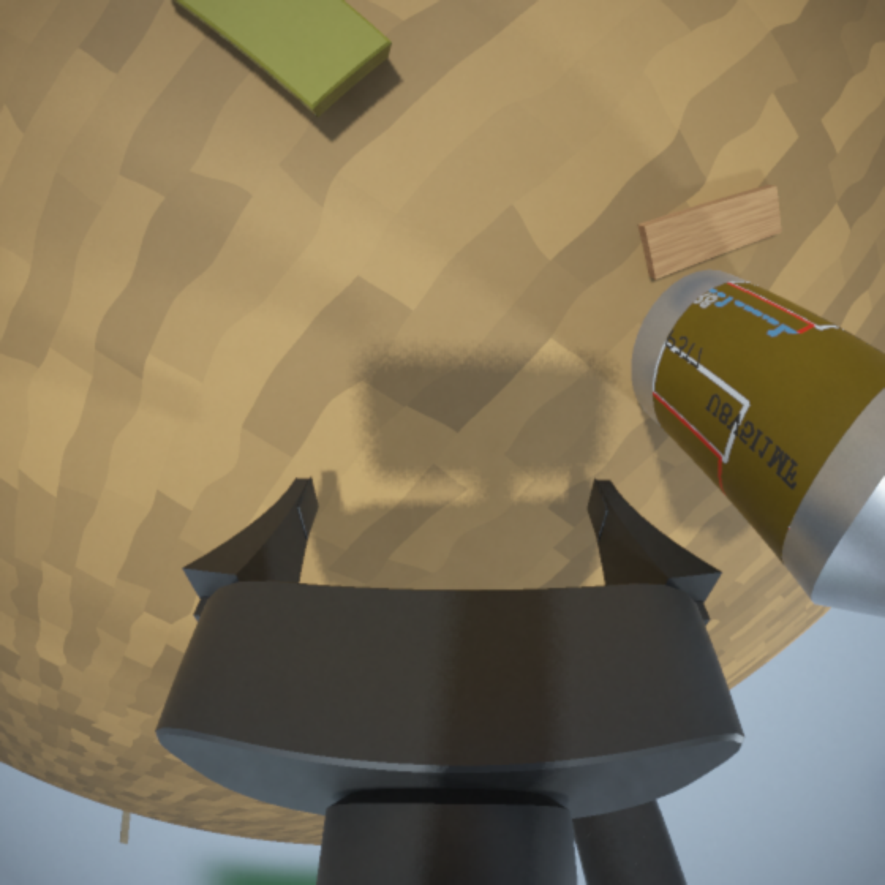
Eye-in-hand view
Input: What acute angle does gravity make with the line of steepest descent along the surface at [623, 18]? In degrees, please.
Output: About 90 degrees.
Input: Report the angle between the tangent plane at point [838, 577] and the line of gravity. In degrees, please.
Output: About 36 degrees.
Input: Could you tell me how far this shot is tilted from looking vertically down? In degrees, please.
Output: About 35 degrees.
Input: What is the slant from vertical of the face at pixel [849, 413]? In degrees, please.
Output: About 1 degree.
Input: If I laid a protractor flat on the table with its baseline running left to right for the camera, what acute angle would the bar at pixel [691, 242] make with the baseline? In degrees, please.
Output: About 23 degrees.
